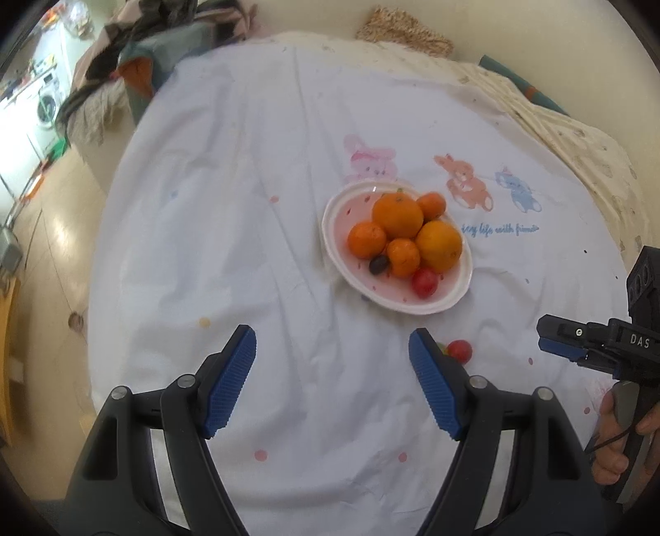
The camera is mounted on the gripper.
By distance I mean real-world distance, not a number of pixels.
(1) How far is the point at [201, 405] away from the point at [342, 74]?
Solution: 73.4 centimetres
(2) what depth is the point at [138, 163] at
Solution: 25.0 centimetres
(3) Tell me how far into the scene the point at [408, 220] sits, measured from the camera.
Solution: 28.7 centimetres
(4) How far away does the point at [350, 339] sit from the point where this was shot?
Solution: 23.7 centimetres
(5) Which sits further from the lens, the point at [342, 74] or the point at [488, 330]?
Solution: the point at [342, 74]
